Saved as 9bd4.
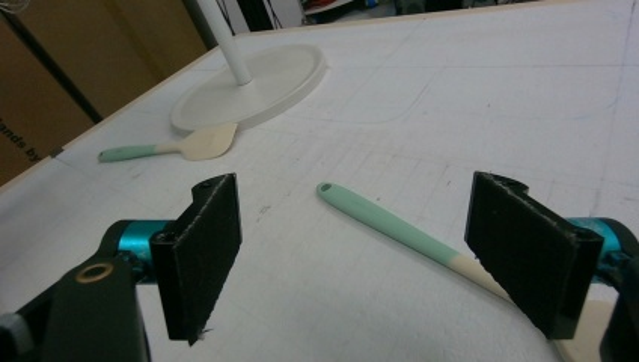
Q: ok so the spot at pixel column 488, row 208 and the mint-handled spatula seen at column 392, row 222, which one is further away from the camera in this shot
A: the mint-handled spatula seen at column 392, row 222
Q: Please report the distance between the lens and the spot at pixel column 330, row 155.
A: 26.3 cm
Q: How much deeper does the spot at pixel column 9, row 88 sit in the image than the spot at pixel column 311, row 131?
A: 113.6 cm
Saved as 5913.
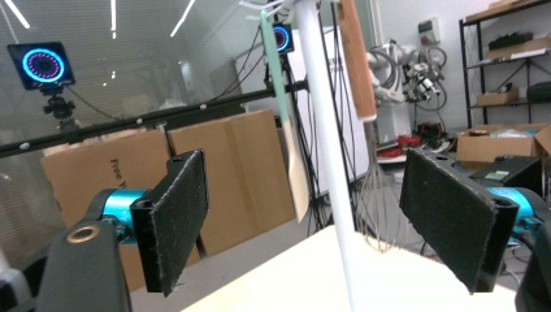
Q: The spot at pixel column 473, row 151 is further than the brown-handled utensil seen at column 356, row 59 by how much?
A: 205.2 cm
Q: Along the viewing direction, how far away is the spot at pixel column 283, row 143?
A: 219.7 cm
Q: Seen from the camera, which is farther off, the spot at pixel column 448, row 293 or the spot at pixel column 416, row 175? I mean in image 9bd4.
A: the spot at pixel column 416, row 175
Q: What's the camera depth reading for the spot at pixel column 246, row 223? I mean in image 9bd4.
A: 23.5 cm
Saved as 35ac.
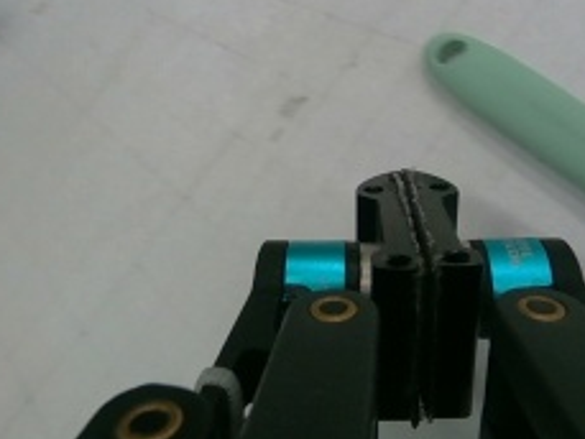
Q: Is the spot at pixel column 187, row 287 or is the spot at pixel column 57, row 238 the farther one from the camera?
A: the spot at pixel column 57, row 238
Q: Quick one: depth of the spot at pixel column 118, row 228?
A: 17.8 cm
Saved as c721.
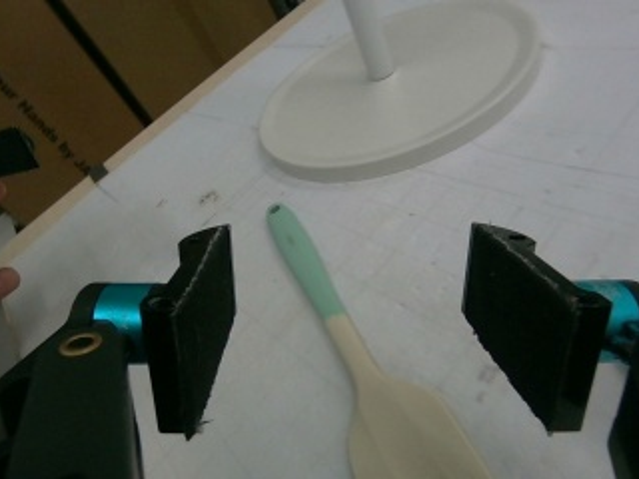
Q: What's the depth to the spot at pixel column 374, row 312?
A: 20.1 cm
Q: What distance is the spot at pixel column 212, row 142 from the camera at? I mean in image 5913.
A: 189.4 cm
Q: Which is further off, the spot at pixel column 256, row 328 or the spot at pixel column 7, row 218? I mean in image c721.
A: the spot at pixel column 7, row 218
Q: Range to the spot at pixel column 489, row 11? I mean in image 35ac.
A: 13.7 cm
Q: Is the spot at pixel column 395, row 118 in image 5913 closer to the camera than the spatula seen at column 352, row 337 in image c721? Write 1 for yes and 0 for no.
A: 0
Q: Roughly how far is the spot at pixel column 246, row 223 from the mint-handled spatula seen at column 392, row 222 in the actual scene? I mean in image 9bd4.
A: 10.6 cm
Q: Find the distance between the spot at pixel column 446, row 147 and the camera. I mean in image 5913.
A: 277.5 cm
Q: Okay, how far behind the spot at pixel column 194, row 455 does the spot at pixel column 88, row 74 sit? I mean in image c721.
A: 142.1 cm
